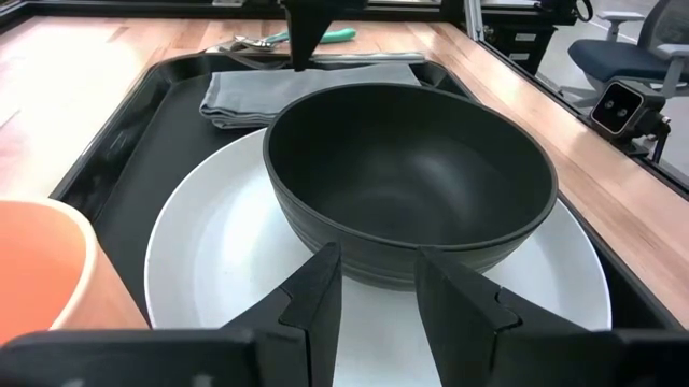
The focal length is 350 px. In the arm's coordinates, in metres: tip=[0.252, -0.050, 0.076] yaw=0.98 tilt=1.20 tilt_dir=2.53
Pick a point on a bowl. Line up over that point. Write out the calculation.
Bowl: pixel (409, 176)
Spot straight below the gripper: (357, 375)
Offset right in the image ≈ 0.037 m
Offset up in the image ≈ 0.126 m
Image right, in the arm's axes = (cos(yaw), sin(yaw)) = (cos(0.98), sin(0.98)) = (0.557, 0.830)
Image up, in the arm's axes = (-sin(yaw), cos(yaw)) = (-0.830, 0.557)
Move = offset right * image right + offset up * image up = 0.037 * (0.557, 0.830) + 0.126 * (-0.830, 0.557) = (-0.084, 0.101) m
New position = tip + move = (0.252, -0.050) + (-0.084, 0.101) = (0.168, 0.051) m
Distance to move = sqrt((-0.084)^2 + 0.101^2) = 0.131 m
Lined up already (within 0.02 m)? 0.131 >= 0.02, so no
